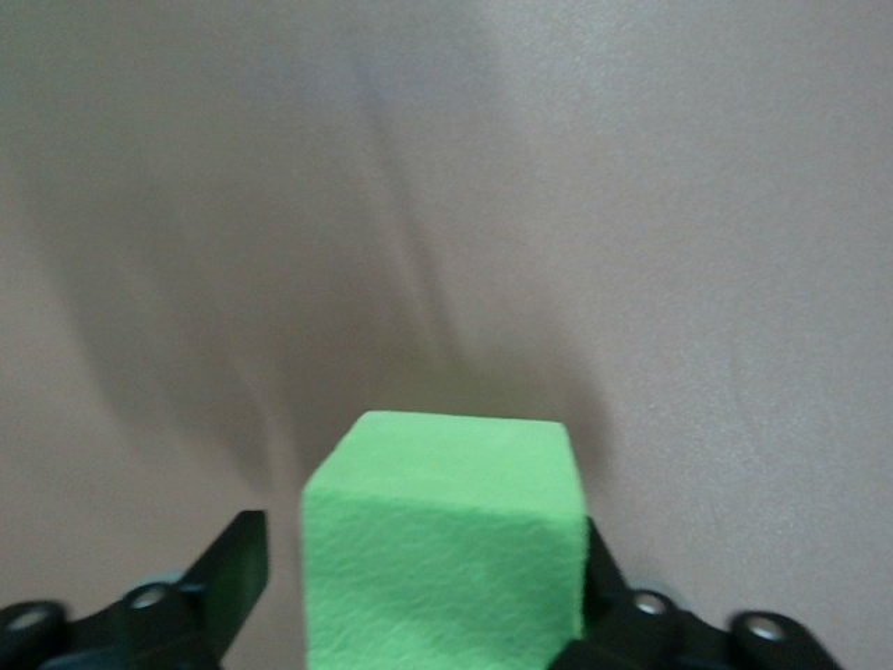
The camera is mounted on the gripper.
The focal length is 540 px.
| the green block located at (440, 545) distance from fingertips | 0.06 meters |
